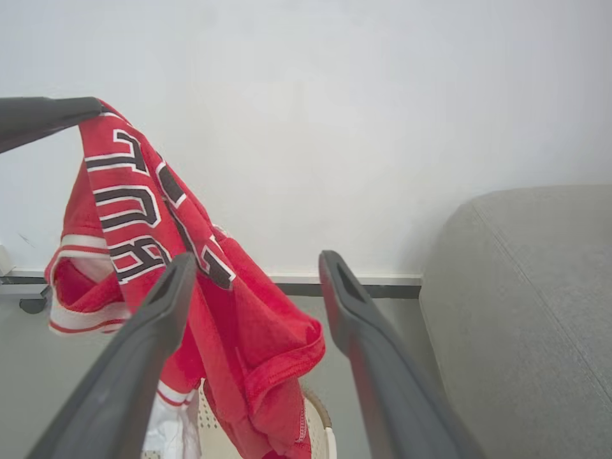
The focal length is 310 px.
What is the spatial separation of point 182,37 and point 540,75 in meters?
0.610

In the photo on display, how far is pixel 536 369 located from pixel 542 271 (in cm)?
11.2

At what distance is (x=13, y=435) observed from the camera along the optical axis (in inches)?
19.52

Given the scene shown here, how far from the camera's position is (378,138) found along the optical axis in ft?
2.031

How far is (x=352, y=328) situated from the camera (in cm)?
8.3

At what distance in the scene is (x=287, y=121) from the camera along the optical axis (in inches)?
24.12

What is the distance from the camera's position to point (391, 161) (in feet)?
2.090

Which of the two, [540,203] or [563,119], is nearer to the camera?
[540,203]

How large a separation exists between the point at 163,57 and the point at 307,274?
0.549m

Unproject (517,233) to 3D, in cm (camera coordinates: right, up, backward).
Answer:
(26.8, -0.5, -42.3)

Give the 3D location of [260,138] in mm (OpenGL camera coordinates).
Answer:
(-92, 181, -630)

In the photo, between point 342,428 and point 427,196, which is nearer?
point 342,428

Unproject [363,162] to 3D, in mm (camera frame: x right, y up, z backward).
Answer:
(110, 131, -641)

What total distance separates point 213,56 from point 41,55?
1.190 feet

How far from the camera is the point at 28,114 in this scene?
0.158 metres

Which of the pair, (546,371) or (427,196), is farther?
(427,196)

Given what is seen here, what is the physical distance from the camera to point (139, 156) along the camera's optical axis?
0.177 meters

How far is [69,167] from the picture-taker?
67.8 centimetres

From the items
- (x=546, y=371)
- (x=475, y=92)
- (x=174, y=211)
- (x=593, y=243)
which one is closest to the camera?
(x=174, y=211)

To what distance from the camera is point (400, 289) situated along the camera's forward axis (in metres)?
0.770

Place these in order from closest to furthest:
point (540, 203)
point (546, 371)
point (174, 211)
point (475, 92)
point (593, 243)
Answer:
1. point (174, 211)
2. point (546, 371)
3. point (593, 243)
4. point (540, 203)
5. point (475, 92)

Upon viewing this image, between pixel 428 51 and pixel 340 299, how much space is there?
0.584m

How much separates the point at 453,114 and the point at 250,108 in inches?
14.42
